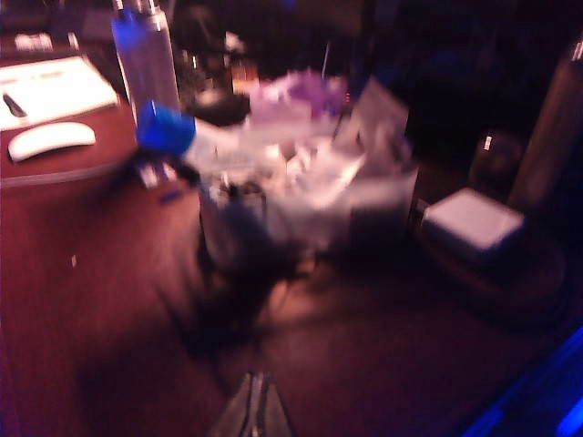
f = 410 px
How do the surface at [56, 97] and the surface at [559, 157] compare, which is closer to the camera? The surface at [559, 157]
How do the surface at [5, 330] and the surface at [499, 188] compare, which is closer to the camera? The surface at [5, 330]
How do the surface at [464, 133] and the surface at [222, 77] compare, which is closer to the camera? The surface at [464, 133]
